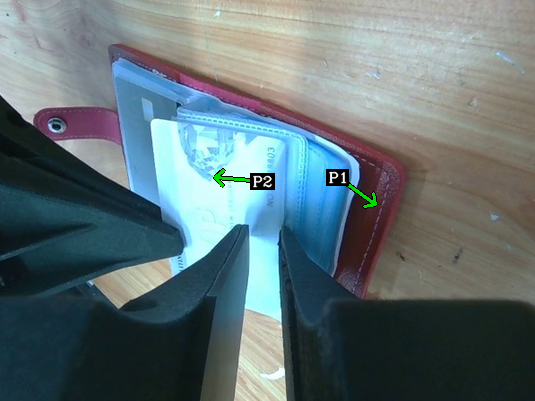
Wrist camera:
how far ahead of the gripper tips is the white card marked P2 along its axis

18 mm.

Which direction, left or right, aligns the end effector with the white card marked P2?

From what I can see, left.

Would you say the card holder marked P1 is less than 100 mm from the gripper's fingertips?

yes

